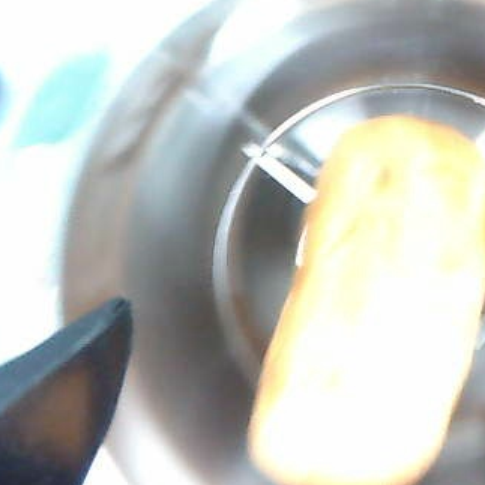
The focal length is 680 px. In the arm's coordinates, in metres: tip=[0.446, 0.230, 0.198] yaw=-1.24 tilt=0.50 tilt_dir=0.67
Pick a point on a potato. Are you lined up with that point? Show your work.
Potato: pixel (379, 301)
Spot straight below the gripper: (368, 300)
Offset right in the image ≈ 0.002 m
Offset up in the image ≈ 0.000 m
Image right, in the arm's axes = (cos(yaw), sin(yaw)) = (cos(-1.24), sin(-1.24)) = (0.325, -0.946)
Image up, in the arm's axes = (-sin(yaw), cos(yaw)) = (0.946, 0.325)
Move = offset right * image right + offset up * image up = 0.002 * (0.325, -0.946) + 0.000 * (0.946, 0.325) = (0.001, -0.002) m
New position = tip + move = (0.446, 0.230) + (0.001, -0.002) = (0.447, 0.228) m
Distance to move = sqrt(0.001^2 + (-0.002)^2) = 0.002 m
Lined up (within 0.02 m)? 0.002 < 0.02, so yes
